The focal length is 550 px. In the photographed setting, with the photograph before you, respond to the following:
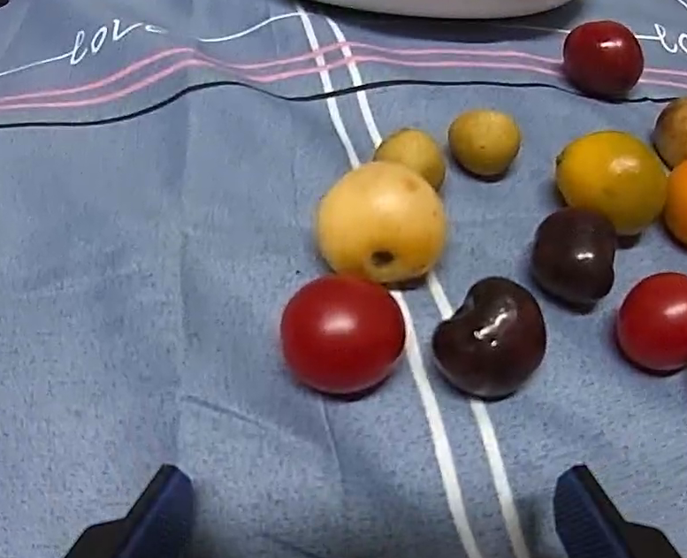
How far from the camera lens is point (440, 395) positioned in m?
0.15

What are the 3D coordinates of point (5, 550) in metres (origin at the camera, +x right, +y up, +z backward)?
(-0.094, -0.071, -0.114)

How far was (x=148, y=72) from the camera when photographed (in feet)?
0.78

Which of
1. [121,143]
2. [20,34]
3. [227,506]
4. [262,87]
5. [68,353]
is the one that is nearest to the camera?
[227,506]

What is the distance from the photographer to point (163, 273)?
0.552ft

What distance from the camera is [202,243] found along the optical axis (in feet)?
0.58

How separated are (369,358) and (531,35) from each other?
239 millimetres

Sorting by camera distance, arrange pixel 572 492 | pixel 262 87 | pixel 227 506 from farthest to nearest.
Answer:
1. pixel 262 87
2. pixel 227 506
3. pixel 572 492

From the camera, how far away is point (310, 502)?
0.12m

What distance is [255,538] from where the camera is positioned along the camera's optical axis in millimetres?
118

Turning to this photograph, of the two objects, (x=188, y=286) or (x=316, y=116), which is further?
(x=316, y=116)

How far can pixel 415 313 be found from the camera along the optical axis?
163 millimetres

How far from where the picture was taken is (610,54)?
0.23m

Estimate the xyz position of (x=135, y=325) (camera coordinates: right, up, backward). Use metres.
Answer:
(-0.063, -0.013, -0.156)

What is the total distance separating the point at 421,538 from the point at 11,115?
260mm

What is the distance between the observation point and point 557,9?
0.30 metres

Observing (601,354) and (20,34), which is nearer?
(601,354)

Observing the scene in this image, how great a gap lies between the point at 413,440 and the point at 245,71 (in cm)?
19.1

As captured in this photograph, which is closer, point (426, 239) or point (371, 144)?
point (426, 239)

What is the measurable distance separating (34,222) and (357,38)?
176mm

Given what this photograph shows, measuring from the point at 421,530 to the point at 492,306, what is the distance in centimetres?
6.0

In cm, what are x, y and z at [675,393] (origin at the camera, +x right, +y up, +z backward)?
(10.4, -3.4, -14.5)

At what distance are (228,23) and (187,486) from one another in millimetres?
254
